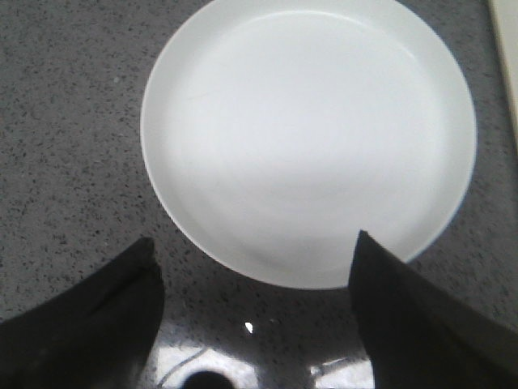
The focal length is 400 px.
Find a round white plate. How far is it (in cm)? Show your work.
Pixel: (304, 123)
Endpoints: (142, 144), (475, 144)
Span in pixels = 475 − 142 = 333 px
True span ≈ 18.3 cm
Distance from the camera = focal length × true span / span in pixels = 400 × 18.3 / 333 = 22.0 cm
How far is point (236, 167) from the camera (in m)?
0.237
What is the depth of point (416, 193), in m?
0.225
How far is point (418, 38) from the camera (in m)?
0.251
